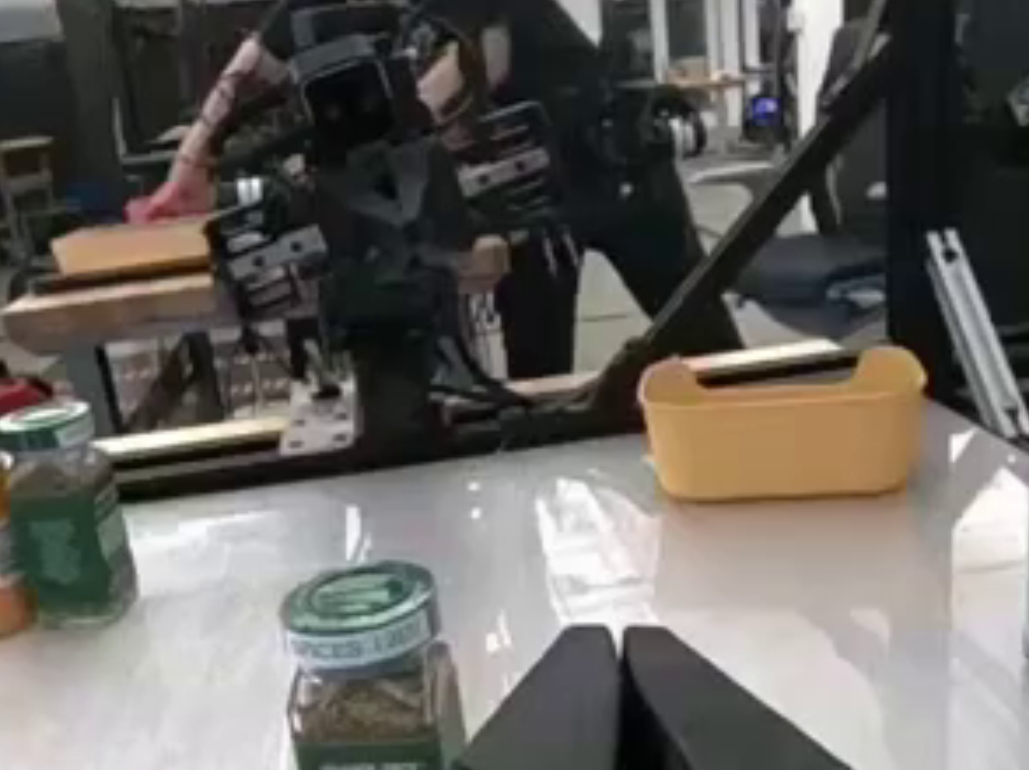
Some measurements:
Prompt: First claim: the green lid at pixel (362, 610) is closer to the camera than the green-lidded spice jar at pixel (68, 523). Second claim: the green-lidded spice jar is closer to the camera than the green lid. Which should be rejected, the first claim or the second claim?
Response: The second claim.

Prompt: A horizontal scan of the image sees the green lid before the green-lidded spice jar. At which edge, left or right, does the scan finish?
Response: Left.

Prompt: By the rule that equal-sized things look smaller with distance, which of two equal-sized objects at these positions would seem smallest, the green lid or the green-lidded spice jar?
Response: The green-lidded spice jar.

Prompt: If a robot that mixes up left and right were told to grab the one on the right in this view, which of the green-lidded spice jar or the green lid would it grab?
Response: The green-lidded spice jar.

